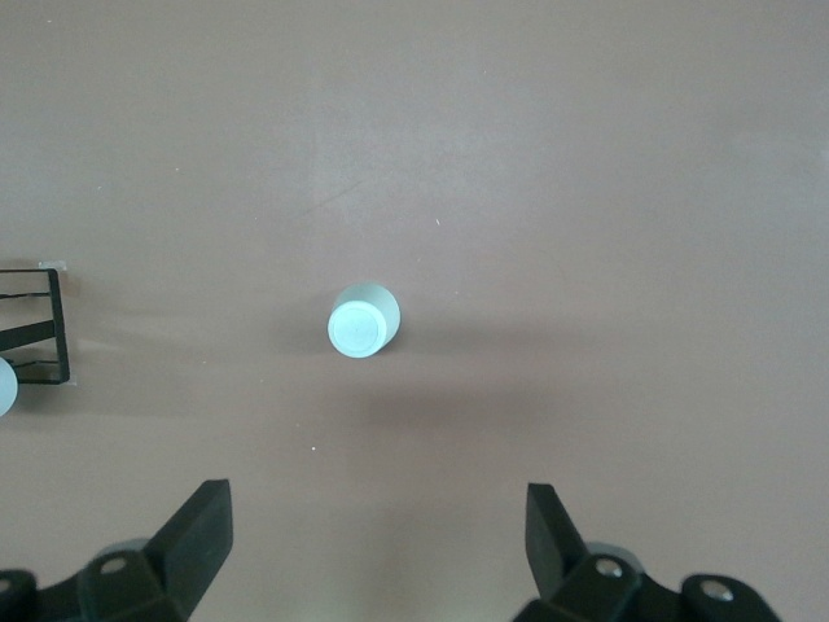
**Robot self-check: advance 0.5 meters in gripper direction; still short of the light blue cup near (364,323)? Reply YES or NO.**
NO

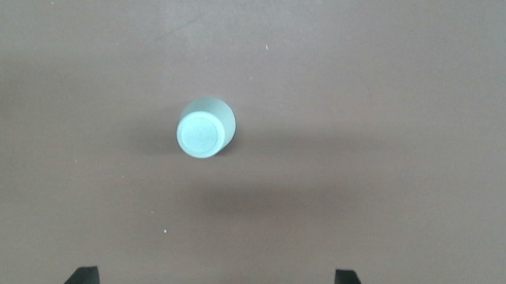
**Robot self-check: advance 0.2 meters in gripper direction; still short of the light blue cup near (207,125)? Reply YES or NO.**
YES

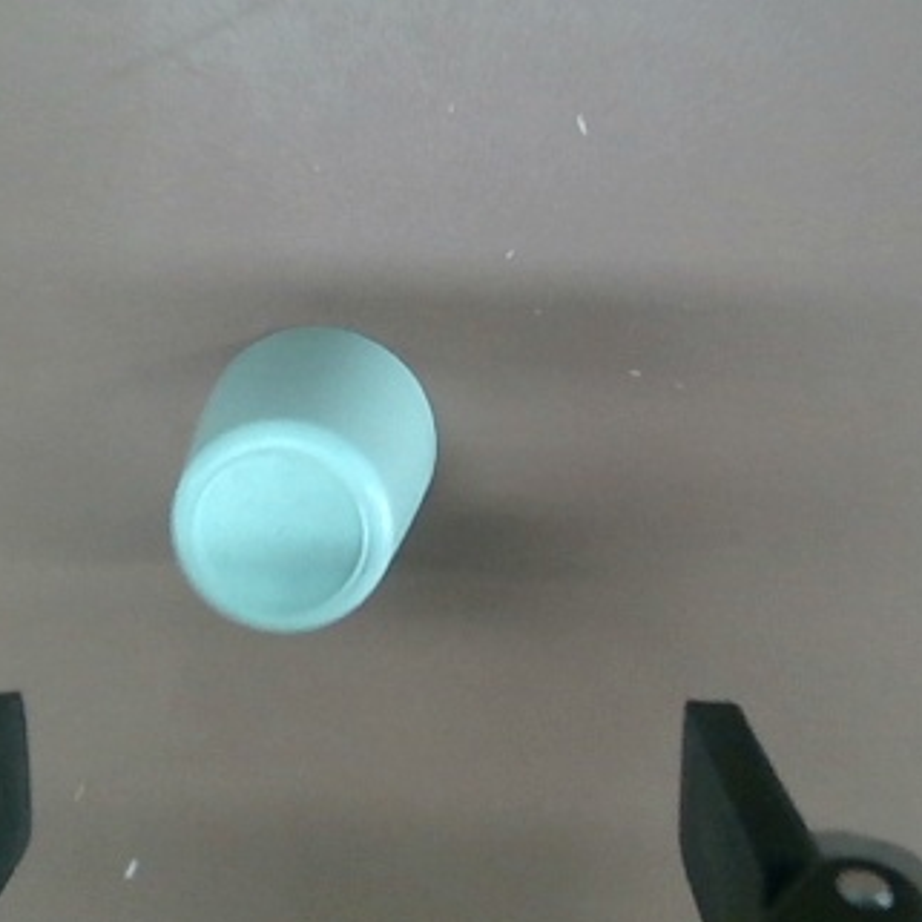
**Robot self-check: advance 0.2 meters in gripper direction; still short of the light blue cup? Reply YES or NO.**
NO

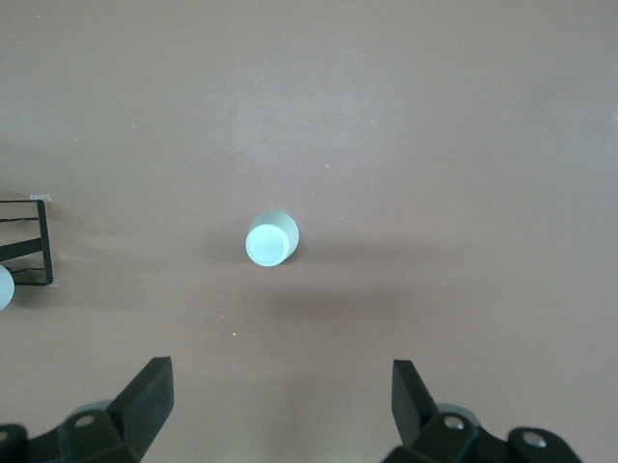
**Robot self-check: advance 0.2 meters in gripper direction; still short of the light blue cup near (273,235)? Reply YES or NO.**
YES

